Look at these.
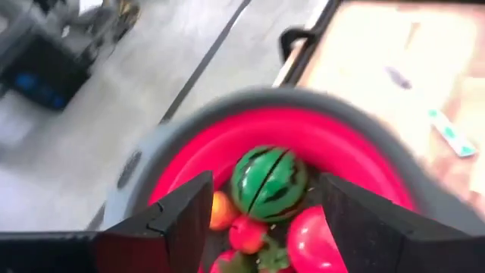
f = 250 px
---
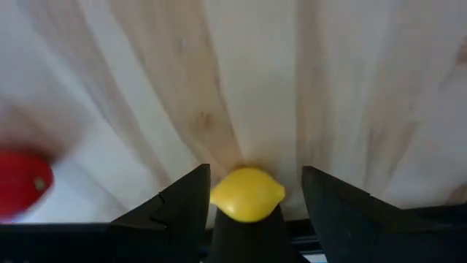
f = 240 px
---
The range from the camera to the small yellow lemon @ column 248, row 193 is 18.3 centimetres.
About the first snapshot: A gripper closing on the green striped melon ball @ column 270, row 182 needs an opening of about 5.4 centimetres.
